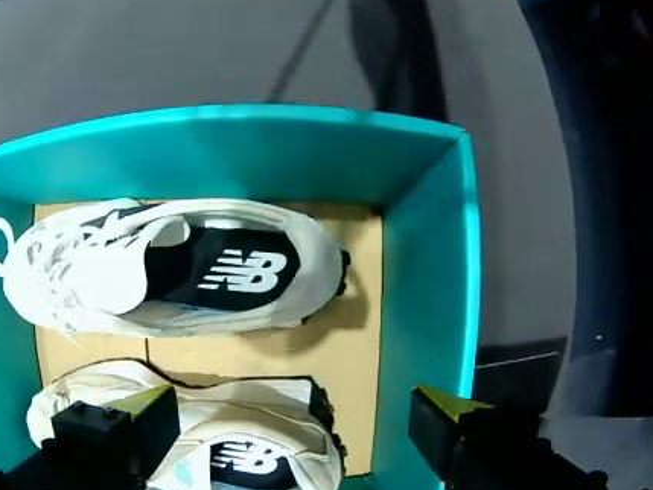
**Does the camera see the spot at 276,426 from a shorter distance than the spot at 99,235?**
nope

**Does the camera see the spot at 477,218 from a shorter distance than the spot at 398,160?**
yep

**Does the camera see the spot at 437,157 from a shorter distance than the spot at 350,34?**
yep

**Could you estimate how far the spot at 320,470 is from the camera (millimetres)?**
159 mm

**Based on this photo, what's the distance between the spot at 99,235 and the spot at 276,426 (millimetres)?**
163 mm

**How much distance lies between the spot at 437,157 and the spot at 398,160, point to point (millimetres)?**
24 mm

